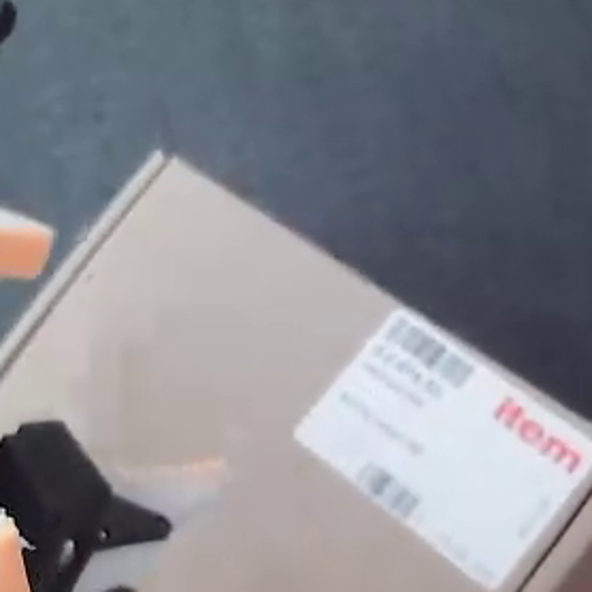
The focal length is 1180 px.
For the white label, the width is 45 millimetres.
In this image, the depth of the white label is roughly 292 millimetres.
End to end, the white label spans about 67 millimetres.
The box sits 288 millimetres from the camera.
